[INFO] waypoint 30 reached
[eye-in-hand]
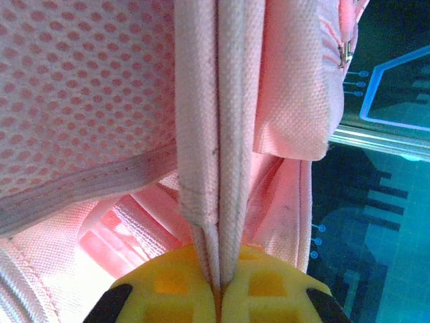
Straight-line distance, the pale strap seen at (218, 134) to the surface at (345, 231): 0.744 m.
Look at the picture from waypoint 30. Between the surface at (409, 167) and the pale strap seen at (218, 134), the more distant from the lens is the surface at (409, 167).
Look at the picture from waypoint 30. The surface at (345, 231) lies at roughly 0.689 m from the camera.
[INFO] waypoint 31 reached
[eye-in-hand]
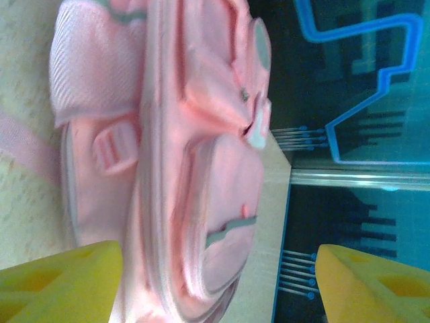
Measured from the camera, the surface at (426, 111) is 0.510 m away.
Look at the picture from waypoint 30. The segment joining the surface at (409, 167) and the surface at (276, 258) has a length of 0.773 m.
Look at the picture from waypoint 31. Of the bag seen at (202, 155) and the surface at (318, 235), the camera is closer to the bag seen at (202, 155).
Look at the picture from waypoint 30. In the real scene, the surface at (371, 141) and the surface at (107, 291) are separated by 0.792 m, point to point.
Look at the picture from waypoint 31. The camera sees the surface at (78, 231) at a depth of 0.181 m.
